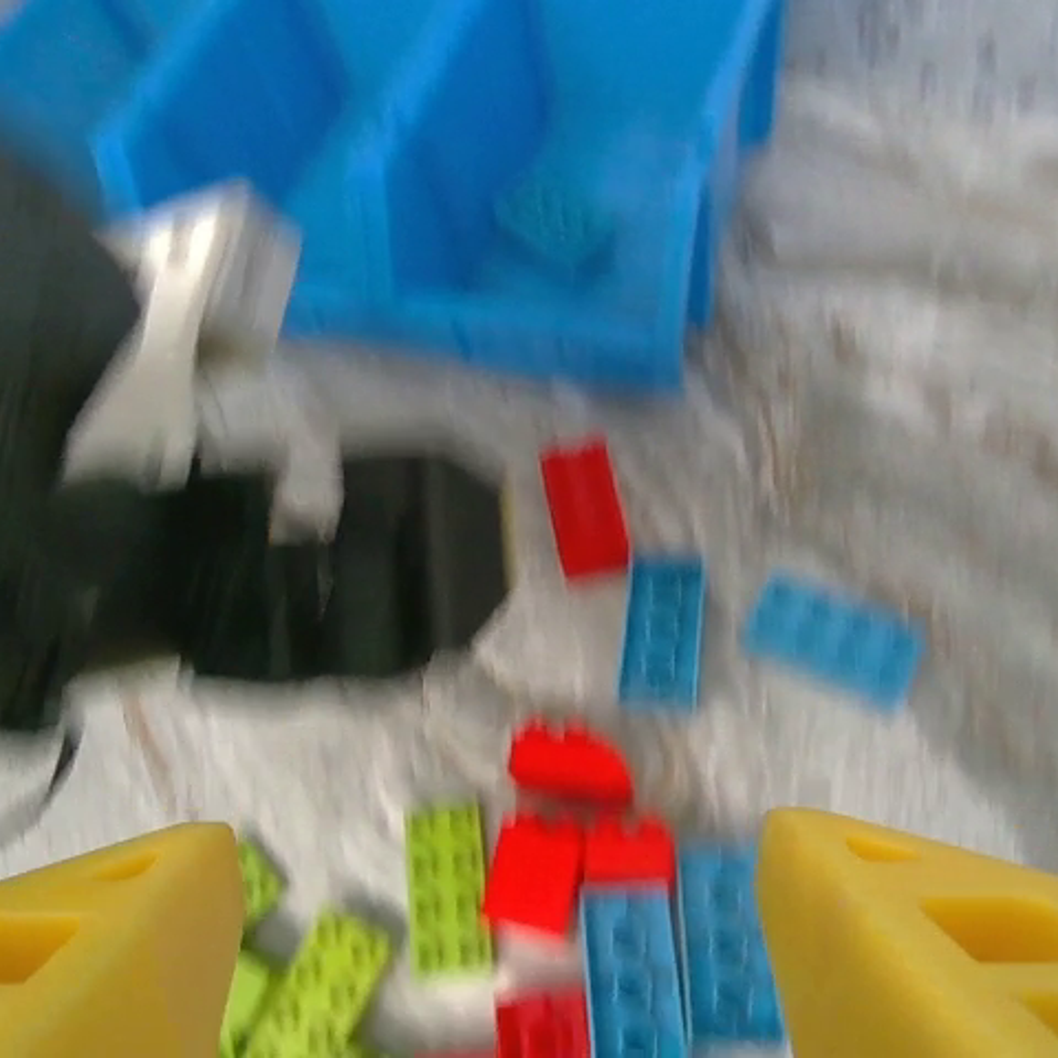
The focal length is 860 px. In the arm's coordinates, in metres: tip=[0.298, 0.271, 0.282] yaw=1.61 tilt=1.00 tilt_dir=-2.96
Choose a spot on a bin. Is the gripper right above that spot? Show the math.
Bin: pixel (441, 177)
Where the gripper would land: (649, 980)
Offset right in the image ≈ -0.059 m
Offset up in the image ≈ 0.359 m
Image right, in the arm's axes = (cos(yaw), sin(yaw)) = (cos(1.61), sin(1.61)) = (-0.039, 0.999)
Image up, in the arm's axes = (-sin(yaw), cos(yaw)) = (-0.999, -0.039)
Move = offset right × image right + offset up × image up = -0.059 × (-0.039, 0.999) + 0.359 × (-0.999, -0.039) = (-0.356, -0.073) m
New position = tip + move = (0.298, 0.271) + (-0.356, -0.073) = (-0.058, 0.198) m
Distance to move = √((-0.356)² + (-0.073)²) = 0.363 m
Lined up (within 0.02 m)? 0.363 ≥ 0.02, so no
